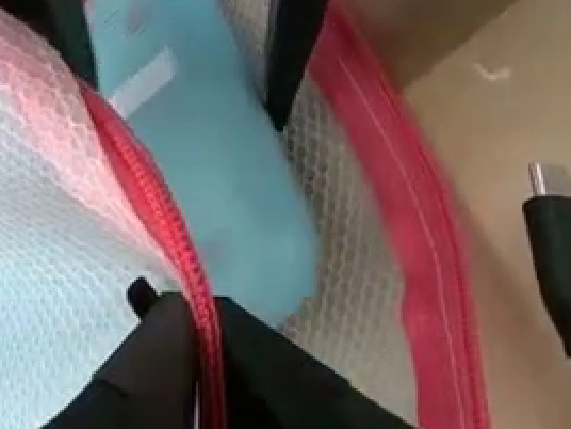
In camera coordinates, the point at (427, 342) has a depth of 7 in.
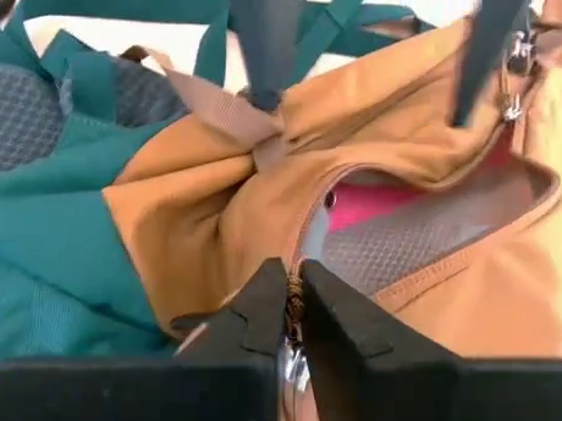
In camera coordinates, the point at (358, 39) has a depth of 13 in.
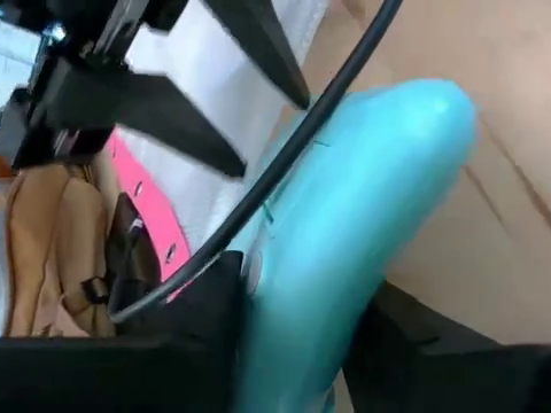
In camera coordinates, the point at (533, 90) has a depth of 4 in.
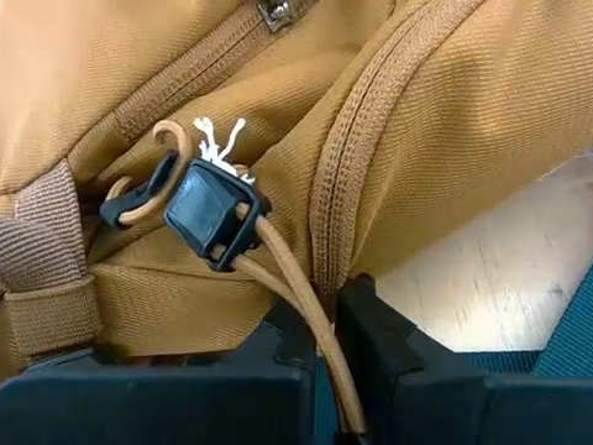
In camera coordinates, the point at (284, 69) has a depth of 5 in.
